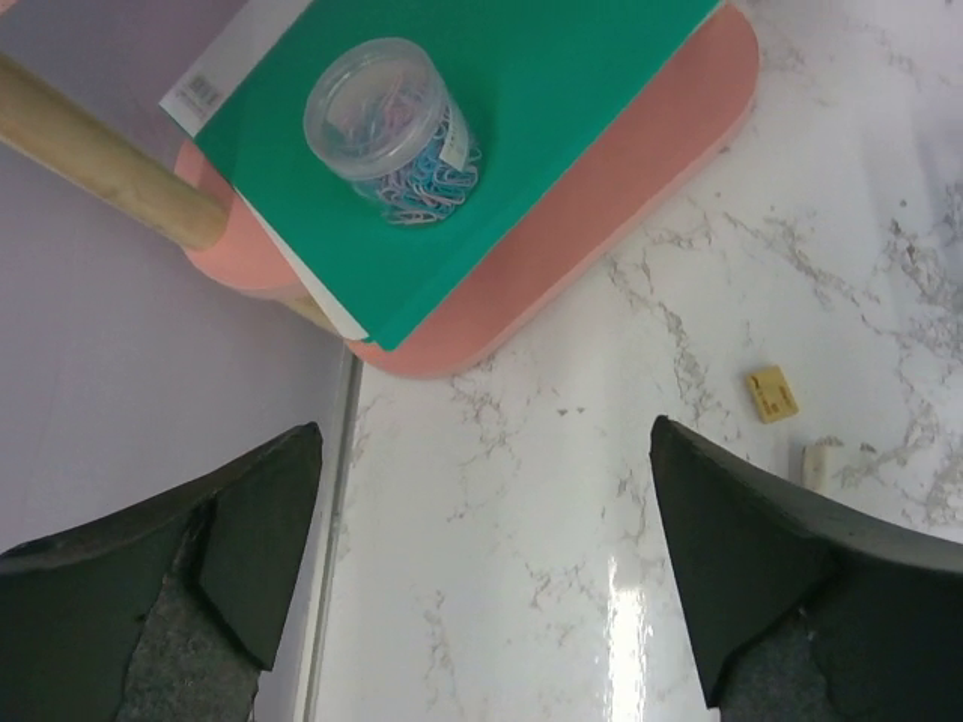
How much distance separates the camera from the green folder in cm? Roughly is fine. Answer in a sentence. Judging by eye, the green folder is 27 cm from the camera.
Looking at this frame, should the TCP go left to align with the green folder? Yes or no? No
